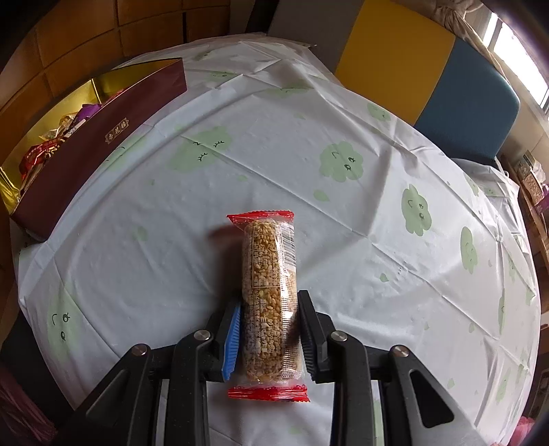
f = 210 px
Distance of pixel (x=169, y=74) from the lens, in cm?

17.8 cm

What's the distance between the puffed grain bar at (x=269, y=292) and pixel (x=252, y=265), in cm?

1.7 cm

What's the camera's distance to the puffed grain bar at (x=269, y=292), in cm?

10.0 cm

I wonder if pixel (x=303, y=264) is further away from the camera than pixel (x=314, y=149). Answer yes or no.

no

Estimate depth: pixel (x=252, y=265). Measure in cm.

10.8 cm

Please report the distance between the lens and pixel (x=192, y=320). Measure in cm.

11.0 cm

